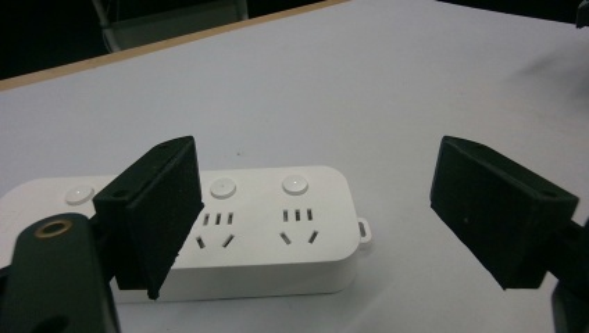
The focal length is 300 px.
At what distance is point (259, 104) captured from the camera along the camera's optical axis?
314mm

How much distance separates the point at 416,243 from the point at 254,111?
19.6 cm

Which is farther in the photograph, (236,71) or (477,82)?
(236,71)

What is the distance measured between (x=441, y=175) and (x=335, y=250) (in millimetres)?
66

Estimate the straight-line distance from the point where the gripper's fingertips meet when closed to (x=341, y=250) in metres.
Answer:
0.052

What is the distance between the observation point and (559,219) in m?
0.067

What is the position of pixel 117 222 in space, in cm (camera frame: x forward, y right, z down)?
(6.8, -4.0, 1.3)

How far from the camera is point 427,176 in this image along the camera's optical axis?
0.225 metres

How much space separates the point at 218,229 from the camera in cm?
15.5

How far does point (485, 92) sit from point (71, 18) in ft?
5.756

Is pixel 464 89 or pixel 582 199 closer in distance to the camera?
pixel 582 199

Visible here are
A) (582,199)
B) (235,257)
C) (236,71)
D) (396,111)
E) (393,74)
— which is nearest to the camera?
(235,257)

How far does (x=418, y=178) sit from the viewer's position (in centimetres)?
22.5

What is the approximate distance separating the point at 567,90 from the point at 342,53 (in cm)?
25.6

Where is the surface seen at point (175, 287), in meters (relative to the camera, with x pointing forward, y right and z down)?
(0.150, -0.059, 0.061)

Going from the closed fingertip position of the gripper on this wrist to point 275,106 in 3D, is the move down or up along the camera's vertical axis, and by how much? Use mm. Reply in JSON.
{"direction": "up", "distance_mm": 65}

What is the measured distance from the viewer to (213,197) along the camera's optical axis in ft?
0.564

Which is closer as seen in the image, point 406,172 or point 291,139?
point 406,172

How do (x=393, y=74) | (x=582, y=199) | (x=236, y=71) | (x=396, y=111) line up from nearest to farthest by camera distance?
(x=582, y=199)
(x=396, y=111)
(x=393, y=74)
(x=236, y=71)

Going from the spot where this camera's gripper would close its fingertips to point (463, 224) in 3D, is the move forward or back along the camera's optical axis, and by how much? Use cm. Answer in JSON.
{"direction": "back", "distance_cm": 2.3}

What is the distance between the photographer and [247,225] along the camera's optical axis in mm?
157

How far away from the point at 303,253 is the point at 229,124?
179mm

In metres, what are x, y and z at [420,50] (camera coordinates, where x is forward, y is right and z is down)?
(0.416, 0.174, -0.161)

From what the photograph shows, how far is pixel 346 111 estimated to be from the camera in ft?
0.981

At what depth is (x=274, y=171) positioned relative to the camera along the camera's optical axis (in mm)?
188

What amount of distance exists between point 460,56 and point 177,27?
6.054 ft

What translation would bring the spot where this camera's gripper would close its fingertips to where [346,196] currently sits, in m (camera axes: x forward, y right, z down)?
(0.060, 0.020, 0.015)
